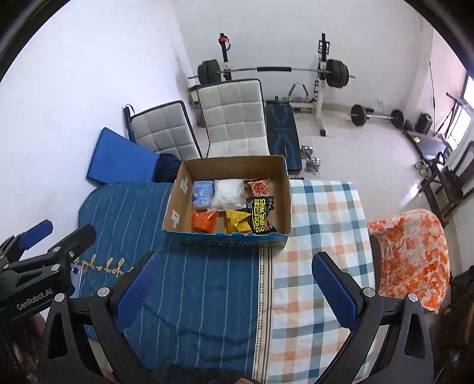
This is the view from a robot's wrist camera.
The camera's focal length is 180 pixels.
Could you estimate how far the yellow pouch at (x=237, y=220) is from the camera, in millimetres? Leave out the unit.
559
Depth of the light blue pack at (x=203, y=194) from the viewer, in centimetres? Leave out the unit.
62.3
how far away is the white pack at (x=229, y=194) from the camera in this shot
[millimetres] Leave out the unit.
596
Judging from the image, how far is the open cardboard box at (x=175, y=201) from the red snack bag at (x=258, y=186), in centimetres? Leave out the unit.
28.3
